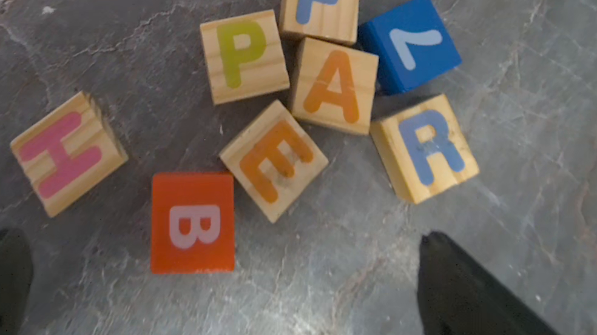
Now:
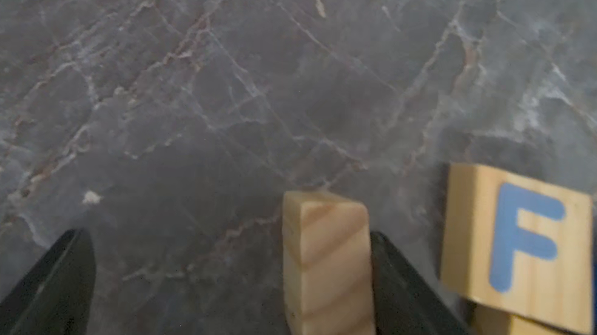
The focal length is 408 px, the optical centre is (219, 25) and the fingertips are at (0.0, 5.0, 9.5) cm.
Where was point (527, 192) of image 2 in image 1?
out of view
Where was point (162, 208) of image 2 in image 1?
[96, 12]
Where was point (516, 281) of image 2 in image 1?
[312, 17]
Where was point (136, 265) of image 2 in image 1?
[82, 47]
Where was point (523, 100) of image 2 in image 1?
out of view
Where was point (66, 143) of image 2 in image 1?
out of view
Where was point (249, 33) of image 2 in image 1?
out of view
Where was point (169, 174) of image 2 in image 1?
out of view
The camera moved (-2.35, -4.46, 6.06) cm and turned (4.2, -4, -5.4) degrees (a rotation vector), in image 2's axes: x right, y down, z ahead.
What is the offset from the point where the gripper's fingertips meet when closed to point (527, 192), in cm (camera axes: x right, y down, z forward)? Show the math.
Same point in image 1: out of view, so can't triangulate
Depth ≈ 10.3 cm
Right of the camera ≈ 7.8 cm
Down from the camera ≈ 4.0 cm
Offset = (right, down, depth) − fingertips = (7.8, 4.0, 10.3) − (0.0, 5.0, 9.5) = (7.8, -1.0, 0.8) cm
If I closed now, would that point be between the fingertips? no
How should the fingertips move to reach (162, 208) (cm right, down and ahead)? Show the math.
Same point in image 1: (96, 12)
Lens distortion: small
With the camera's turn undone = (96, 12) rotated by (-4.2, 4, 5.4) degrees = (127, 32)
Shift in y = 32 − 208 = -176 px
Pixels from centre = 32 − 25 = 7 px
Depth = (focal length × move down − pixels from centre × move ahead) / shift = (408 × (-4.46) − 7 × 6.06) / (-176) = (-1819.68 − 42.42) / (-176) = -1862.1 / (-176) = 10.6 cm
Right of the camera ≈ -1.5 cm
Down from the camera ≈ 4.5 cm
Offset = (right, down, depth) − fingertips = (-1.5, 4.5, 10.6) − (0.0, 5.0, 9.5) = (-1.5, -0.5, 1.1) cm
If I closed now, would that point be between the fingertips? maybe
